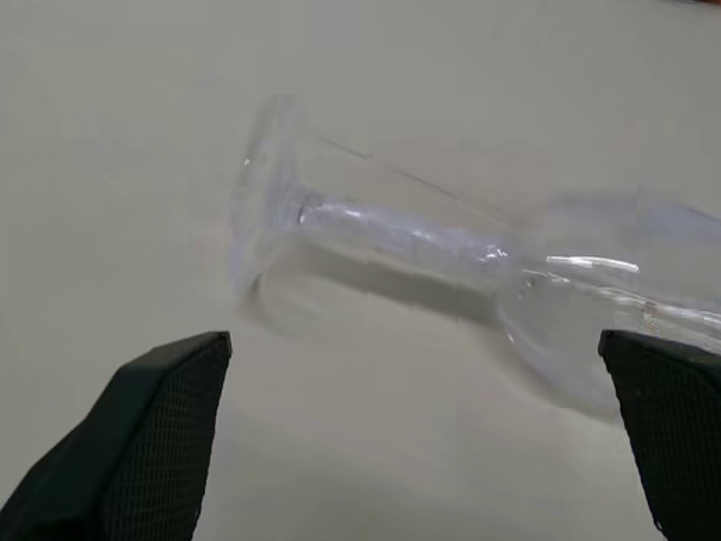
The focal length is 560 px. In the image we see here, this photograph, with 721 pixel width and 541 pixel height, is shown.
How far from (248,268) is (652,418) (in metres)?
0.147

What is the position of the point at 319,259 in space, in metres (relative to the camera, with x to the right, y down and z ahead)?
(-0.015, -0.003, 0.206)

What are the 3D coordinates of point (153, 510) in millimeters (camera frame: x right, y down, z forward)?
(-25, 30, 66)

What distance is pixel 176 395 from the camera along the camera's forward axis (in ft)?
0.245

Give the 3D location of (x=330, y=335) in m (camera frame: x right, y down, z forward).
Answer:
(-0.010, 0.023, 0.189)

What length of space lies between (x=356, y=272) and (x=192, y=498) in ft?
0.432

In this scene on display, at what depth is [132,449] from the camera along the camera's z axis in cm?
6.2

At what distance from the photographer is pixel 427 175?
24.4 cm

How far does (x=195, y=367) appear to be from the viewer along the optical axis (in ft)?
0.272

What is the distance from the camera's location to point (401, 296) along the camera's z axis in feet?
0.658

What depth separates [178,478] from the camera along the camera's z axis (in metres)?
0.074

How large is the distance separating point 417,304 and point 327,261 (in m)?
0.037

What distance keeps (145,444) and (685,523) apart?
0.239 ft

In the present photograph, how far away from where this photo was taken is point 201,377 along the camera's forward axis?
0.085 metres

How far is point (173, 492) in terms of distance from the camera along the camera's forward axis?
7.2 centimetres

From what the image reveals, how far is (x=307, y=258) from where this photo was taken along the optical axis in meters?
0.206
